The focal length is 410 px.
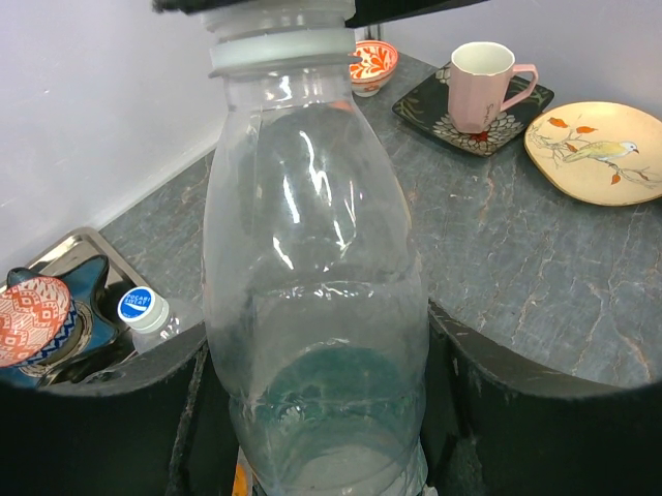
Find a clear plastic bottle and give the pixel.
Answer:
(310, 269)

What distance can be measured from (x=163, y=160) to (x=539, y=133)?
1.981 feet

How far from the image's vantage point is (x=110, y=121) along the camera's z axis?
1.939ft

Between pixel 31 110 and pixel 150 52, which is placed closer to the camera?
pixel 31 110

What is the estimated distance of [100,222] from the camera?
0.648m

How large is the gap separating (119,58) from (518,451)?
663 millimetres

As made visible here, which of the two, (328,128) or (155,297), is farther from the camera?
(155,297)

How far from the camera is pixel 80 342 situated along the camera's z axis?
510 mm

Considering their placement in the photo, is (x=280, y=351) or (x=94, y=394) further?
(x=280, y=351)

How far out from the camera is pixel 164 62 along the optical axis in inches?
23.63

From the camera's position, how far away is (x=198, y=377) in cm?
8.2

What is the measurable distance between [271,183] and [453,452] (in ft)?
0.236

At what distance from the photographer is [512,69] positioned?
21.20 inches

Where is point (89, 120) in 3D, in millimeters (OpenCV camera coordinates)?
(-352, -184, 570)

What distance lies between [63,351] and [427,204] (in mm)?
510

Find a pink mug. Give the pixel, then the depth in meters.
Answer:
(485, 78), 0.531 meters

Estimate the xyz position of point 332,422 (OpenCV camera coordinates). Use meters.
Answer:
(-0.001, 0.036, 0.084)

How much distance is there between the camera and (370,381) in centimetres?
8.4

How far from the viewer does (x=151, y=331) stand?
0.309 metres

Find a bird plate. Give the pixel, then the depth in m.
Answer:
(595,153), 0.575 m
